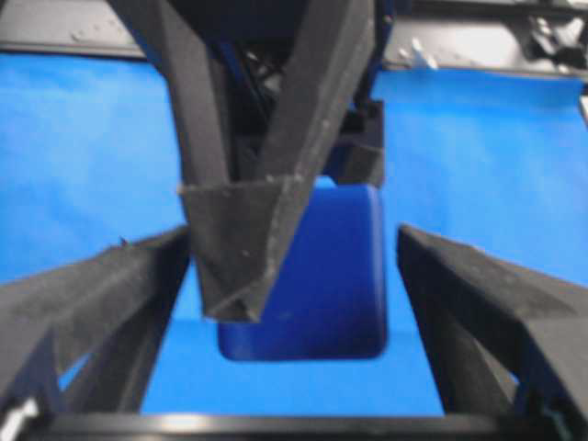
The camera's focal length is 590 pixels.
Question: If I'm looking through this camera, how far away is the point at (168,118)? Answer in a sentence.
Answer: The point at (168,118) sits 0.588 m from the camera.

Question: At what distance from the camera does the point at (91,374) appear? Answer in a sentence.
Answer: The photo places the point at (91,374) at a depth of 0.130 m.

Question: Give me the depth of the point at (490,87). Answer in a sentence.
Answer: From the lens, the point at (490,87) is about 0.626 m away.

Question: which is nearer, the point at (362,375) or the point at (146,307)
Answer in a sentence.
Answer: Between the point at (362,375) and the point at (146,307), the lens is nearest to the point at (146,307).

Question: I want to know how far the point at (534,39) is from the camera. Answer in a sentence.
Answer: From the lens, the point at (534,39) is about 0.718 m away.

